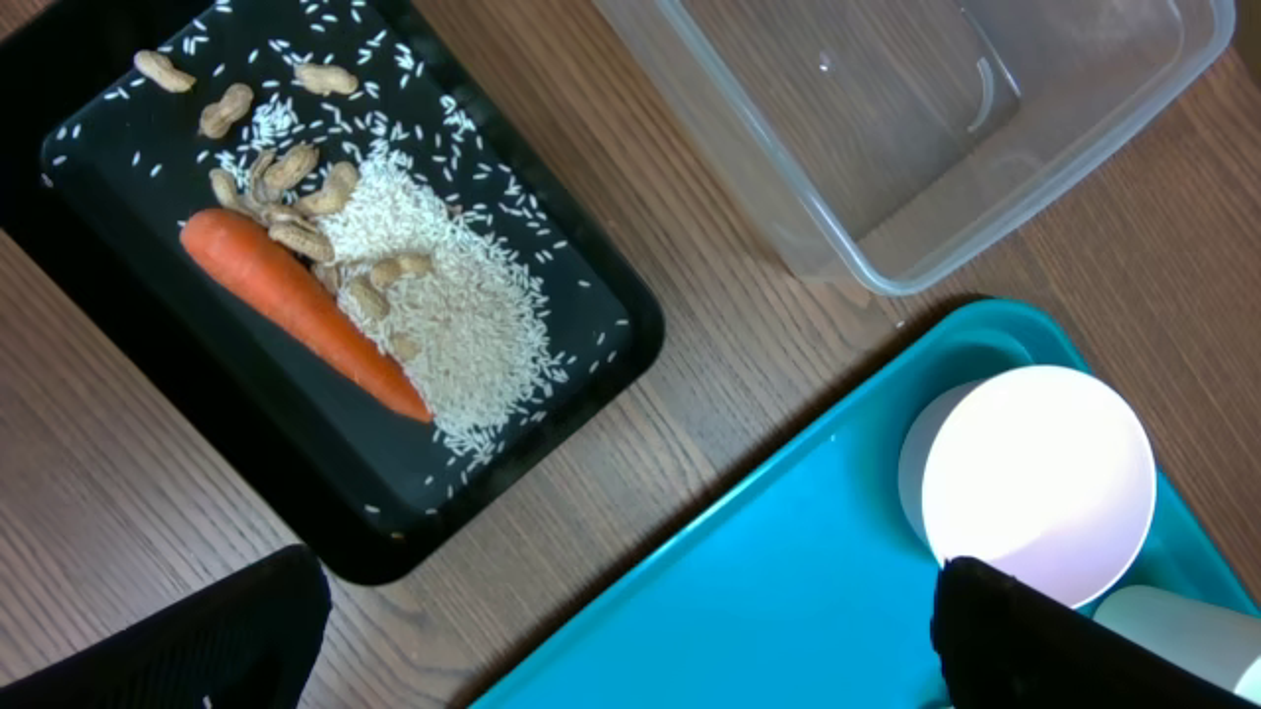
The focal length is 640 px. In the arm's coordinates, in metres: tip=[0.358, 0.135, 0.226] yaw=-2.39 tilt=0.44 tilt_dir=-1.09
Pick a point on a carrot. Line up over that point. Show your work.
Carrot: at (243, 258)
Going straight down, the gripper lands at: (571, 407)
Gap right in the image ≈ -0.146 m
Gap up in the image ≈ 0.068 m
Image right, in the arm's axes = (cos(yaw), sin(yaw)) = (cos(-2.39), sin(-2.39)) = (-0.731, -0.683)
Image up, in the arm's axes = (-sin(yaw), cos(yaw)) = (0.683, -0.731)
Move = gap right × image right + gap up × image up = -0.146 × (-0.731, -0.683) + 0.068 × (0.683, -0.731) = (0.153, 0.050) m
Goal = tip + move = (0.358, 0.135) + (0.153, 0.050) = (0.511, 0.185) m
Length of the move = √(0.153² + 0.050²) = 0.161 m
Already lined up (within 0.02 m)? 0.161 ≥ 0.02, so no
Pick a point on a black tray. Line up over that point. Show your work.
Black tray: at (318, 446)
Going straight down, the gripper lands at: (571, 407)
Gap right in the image ≈ -0.122 m
Gap up in the image ≈ -0.020 m
Image right, in the arm's axes = (cos(yaw), sin(yaw)) = (cos(-2.39), sin(-2.39)) = (-0.731, -0.683)
Image up, in the arm's axes = (-sin(yaw), cos(yaw)) = (0.683, -0.731)
Move = gap right × image right + gap up × image up = -0.122 × (-0.731, -0.683) + (-0.020) × (0.683, -0.731) = (0.076, 0.098) m
Goal = tip + move = (0.358, 0.135) + (0.076, 0.098) = (0.434, 0.233) m
Length of the move = √(0.076² + 0.098²) = 0.124 m
Already lined up (within 0.02 m)? 0.124 ≥ 0.02, so no
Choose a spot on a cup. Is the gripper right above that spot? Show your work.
Cup: at (1027, 463)
Going straight down, the gripper lands at: (571, 407)
Gap right in the image ≈ 0.237 m
Gap up in the image ≈ -0.028 m
Image right, in the arm's axes = (cos(yaw), sin(yaw)) = (cos(-2.39), sin(-2.39)) = (-0.731, -0.683)
Image up, in the arm's axes = (-sin(yaw), cos(yaw)) = (0.683, -0.731)
Move = gap right × image right + gap up × image up = 0.237 × (-0.731, -0.683) + (-0.028) × (0.683, -0.731) = (-0.192, -0.141) m
Goal = tip + move = (0.358, 0.135) + (-0.192, -0.141) = (0.166, -0.006) m
Length of the move = √((-0.192)² + (-0.141)²) = 0.238 m
Lined up (within 0.02 m)? 0.238 ≥ 0.02, so no
